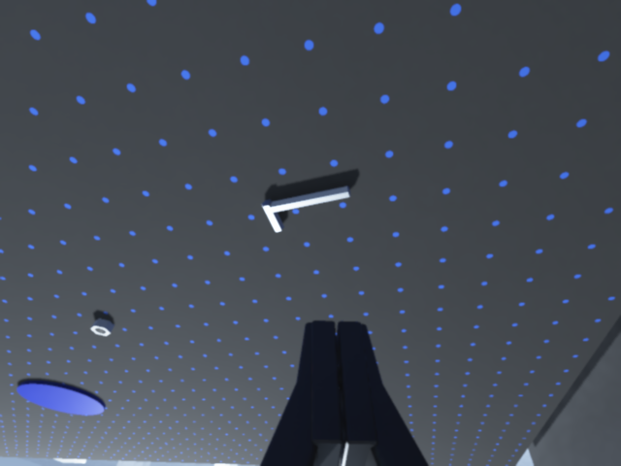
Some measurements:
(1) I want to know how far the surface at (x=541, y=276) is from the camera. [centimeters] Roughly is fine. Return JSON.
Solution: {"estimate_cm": 19}
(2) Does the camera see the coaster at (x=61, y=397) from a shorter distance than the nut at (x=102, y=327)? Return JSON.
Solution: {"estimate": false}
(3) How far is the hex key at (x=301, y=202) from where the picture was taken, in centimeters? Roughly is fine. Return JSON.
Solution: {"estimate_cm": 16}
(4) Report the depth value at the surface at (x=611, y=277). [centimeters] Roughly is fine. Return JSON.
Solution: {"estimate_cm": 19}
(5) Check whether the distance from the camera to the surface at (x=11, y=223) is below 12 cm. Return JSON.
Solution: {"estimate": false}
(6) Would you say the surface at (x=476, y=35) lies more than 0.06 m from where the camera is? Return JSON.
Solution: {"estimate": true}
